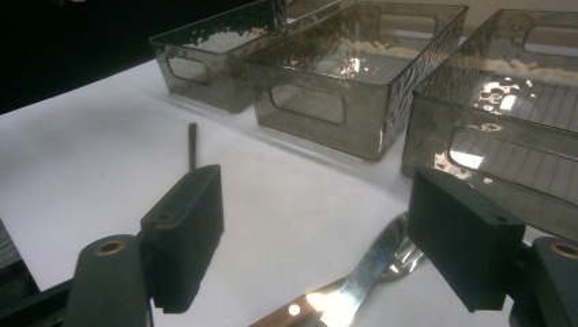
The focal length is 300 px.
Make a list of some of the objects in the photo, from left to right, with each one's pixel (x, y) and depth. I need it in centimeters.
thin dark metal utensil: [192, 128], 34.8 cm
gray transparent plastic bin: [202, 60], 34.7 cm
silver butter knife: [341, 308], 16.6 cm
gray transparent plastic bin: [344, 82], 23.9 cm
silver fork: [408, 256], 19.5 cm
gray transparent plastic bin: [500, 115], 17.4 cm

